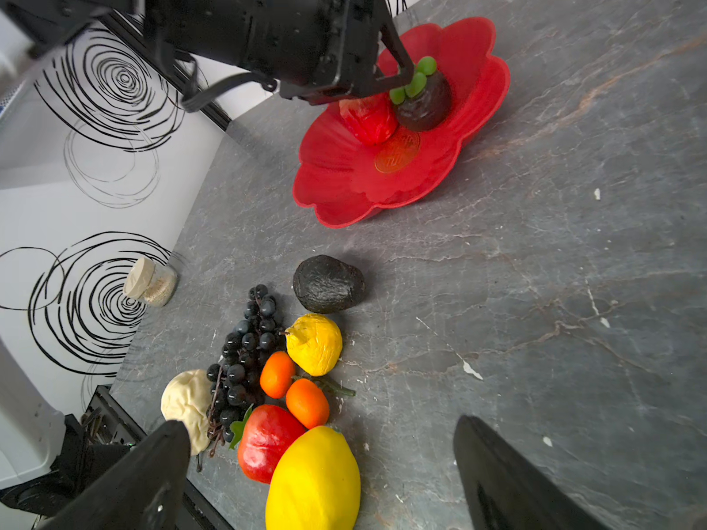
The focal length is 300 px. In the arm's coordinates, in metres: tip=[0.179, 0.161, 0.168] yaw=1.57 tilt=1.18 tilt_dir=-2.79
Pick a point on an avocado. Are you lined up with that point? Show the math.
Avocado: pixel (328, 284)
Where the gripper would land, going straight down: (471, 452)
Error right in the picture ~ -0.079 m
Error up in the picture ~ 0.129 m
Picture right, in the arm's axes = (cos(yaw), sin(yaw)) = (cos(1.57), sin(1.57)) = (0.001, 1.000)
Picture up, in the arm's axes = (-sin(yaw), cos(yaw)) = (-1.000, 0.001)
Move = error right * picture right + error up * picture up = -0.079 * (0.001, 1.000) + 0.129 * (-1.000, 0.001) = (-0.129, -0.079) m
New position = tip + move = (0.179, 0.161) + (-0.129, -0.079) = (0.050, 0.082) m
Length of the move = sqrt((-0.129)**2 + (-0.079)**2) = 0.151 m
Lined up (within 0.02 m)? 0.151 >= 0.02, so no
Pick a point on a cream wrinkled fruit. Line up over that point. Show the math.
Cream wrinkled fruit: pixel (187, 400)
Where the gripper would land, going straight down: (471, 452)
Error right in the picture ~ -0.278 m
Error up in the picture ~ 0.056 m
Picture right, in the arm's axes = (cos(yaw), sin(yaw)) = (cos(1.57), sin(1.57)) = (0.001, 1.000)
Picture up, in the arm's axes = (-sin(yaw), cos(yaw)) = (-1.000, 0.001)
Move = error right * picture right + error up * picture up = -0.278 * (0.001, 1.000) + 0.056 * (-1.000, 0.001) = (-0.056, -0.278) m
New position = tip + move = (0.179, 0.161) + (-0.056, -0.278) = (0.123, -0.117) m
Length of the move = sqrt((-0.056)**2 + (-0.278)**2) = 0.284 m
Lined up to begin with (within 0.02 m)? 0.284 >= 0.02, so no
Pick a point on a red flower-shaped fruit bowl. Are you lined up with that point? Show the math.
Red flower-shaped fruit bowl: pixel (355, 179)
Where the gripper would land, going straight down: (471, 452)
Error right in the picture ~ -0.064 m
Error up in the picture ~ 0.291 m
Picture right, in the arm's axes = (cos(yaw), sin(yaw)) = (cos(1.57), sin(1.57)) = (0.001, 1.000)
Picture up, in the arm's axes = (-sin(yaw), cos(yaw)) = (-1.000, 0.001)
Move = error right * picture right + error up * picture up = -0.064 * (0.001, 1.000) + 0.291 * (-1.000, 0.001) = (-0.291, -0.064) m
New position = tip + move = (0.179, 0.161) + (-0.291, -0.064) = (-0.112, 0.097) m
Length of the move = sqrt((-0.291)**2 + (-0.064)**2) = 0.298 m
Lined up (within 0.02 m)? 0.298 >= 0.02, so no
